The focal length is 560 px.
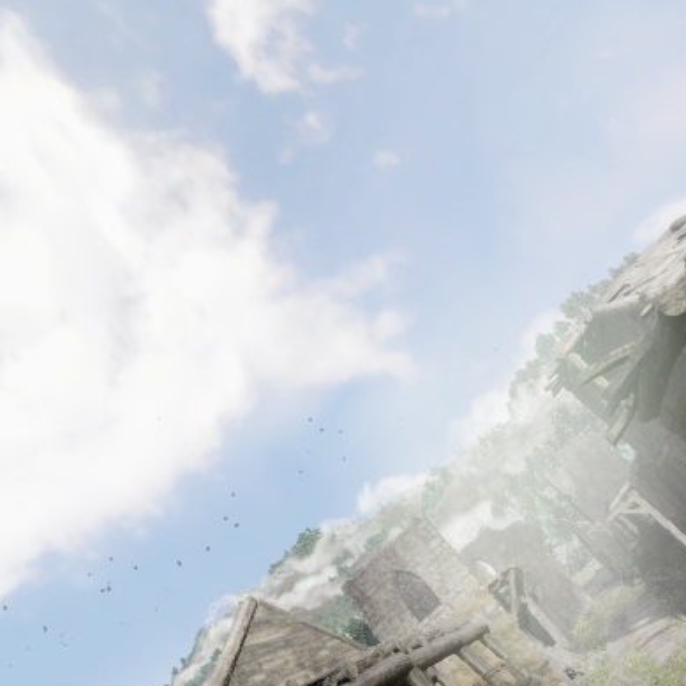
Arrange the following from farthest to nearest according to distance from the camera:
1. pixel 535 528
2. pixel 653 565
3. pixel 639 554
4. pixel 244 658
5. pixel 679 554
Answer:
pixel 535 528, pixel 639 554, pixel 653 565, pixel 679 554, pixel 244 658

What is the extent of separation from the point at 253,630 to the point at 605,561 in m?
42.5

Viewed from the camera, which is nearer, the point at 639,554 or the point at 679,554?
the point at 679,554

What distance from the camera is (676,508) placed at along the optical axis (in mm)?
28491

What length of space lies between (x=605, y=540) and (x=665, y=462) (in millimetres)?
26687

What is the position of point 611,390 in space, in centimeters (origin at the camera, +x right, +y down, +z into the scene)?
(332, 63, 700)

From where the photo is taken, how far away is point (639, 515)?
4722 cm

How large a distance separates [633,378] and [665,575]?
3214 cm

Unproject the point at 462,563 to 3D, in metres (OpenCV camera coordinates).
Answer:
(6.45, 12.04, 29.42)

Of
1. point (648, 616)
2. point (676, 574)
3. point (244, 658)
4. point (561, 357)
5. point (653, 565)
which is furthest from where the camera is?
point (653, 565)

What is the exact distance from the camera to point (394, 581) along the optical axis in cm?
2955

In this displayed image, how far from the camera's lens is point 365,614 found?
29.3 metres

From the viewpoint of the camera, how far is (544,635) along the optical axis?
46.2 meters

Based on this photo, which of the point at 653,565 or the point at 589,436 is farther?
the point at 589,436

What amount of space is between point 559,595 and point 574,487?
1170cm

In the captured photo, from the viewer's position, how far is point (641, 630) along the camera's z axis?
26040 mm

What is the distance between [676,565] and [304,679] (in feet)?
95.2

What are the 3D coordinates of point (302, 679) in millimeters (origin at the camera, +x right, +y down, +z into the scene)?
(-1091, 9020, 14143)

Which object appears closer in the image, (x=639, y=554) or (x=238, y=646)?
(x=238, y=646)

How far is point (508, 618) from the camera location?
26855mm

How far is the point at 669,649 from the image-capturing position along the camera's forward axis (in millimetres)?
19393

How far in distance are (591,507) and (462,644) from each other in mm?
37692

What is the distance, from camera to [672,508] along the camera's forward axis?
3000 cm
